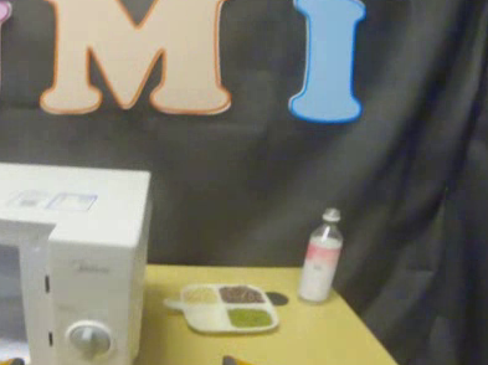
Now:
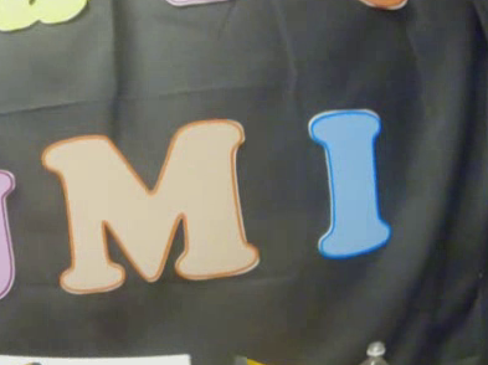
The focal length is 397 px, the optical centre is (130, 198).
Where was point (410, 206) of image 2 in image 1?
[384, 93]
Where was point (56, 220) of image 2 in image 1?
[44, 45]
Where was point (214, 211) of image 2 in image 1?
[193, 52]
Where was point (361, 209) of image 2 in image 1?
[335, 80]
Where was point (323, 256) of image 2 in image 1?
[292, 115]
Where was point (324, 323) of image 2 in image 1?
[286, 183]
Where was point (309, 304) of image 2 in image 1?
[271, 161]
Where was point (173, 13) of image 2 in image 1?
out of view
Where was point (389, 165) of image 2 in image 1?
[368, 50]
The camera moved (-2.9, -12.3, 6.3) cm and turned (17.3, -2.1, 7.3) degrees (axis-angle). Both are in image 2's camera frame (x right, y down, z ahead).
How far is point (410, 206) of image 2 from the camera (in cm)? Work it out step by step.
Match in image 1: (384, 93)
Lens distortion: too large to triangulate
Depth by eye ≈ 65.2 cm
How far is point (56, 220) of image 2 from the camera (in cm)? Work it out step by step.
Match in image 1: (44, 45)
Lens distortion: too large to triangulate
Depth by eye ≈ 71.9 cm
